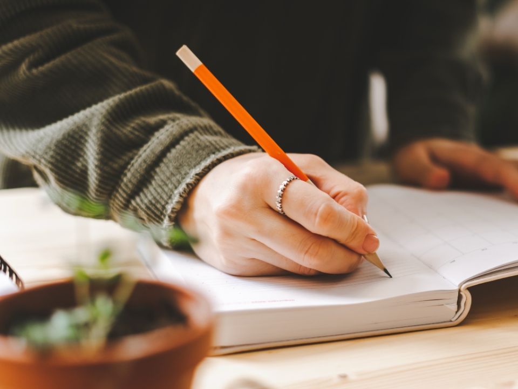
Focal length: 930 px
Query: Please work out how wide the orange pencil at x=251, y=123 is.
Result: Maybe 6 millimetres.
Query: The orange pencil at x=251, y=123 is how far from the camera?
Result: 473 millimetres from the camera.
